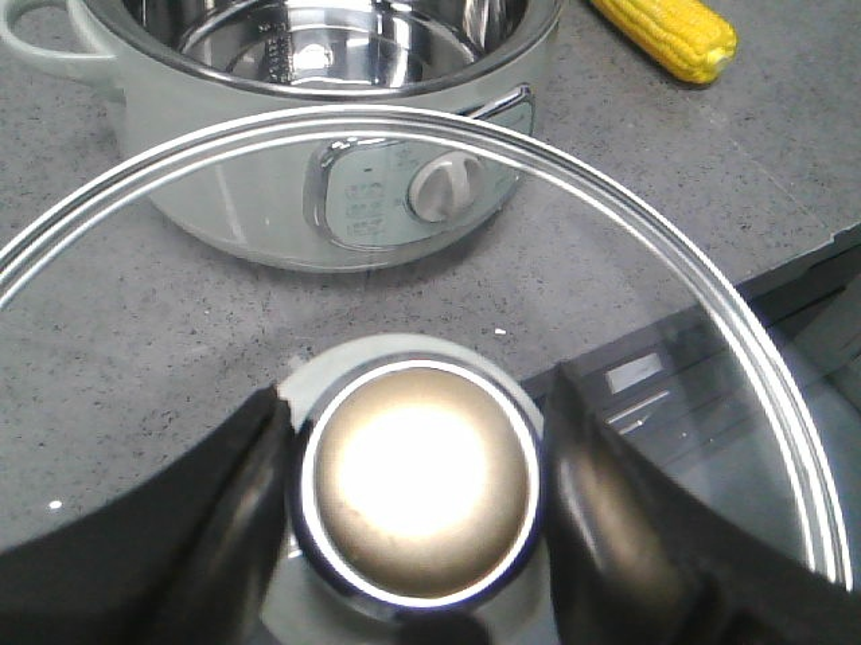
If this shot were printed on clear film and looked at from the back, would the round knob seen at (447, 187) appear on the left or right of the corn?
Right.
Suppose a haze effect is added that grows stronger toward the bottom of the picture; which of the round knob or the corn looks hazier?
The round knob.
Someone ordered these by distance from the lens, farthest first: the corn, then the round knob. Is that wrong or correct?
Correct.
If you listed the objects in the order a Hebrew reader scans a line, which comes first, the round knob or the corn?
The corn.
Applying a synthetic depth-of-field filter focused right near the lens, which would lose less detail, the round knob or the corn?
The round knob.
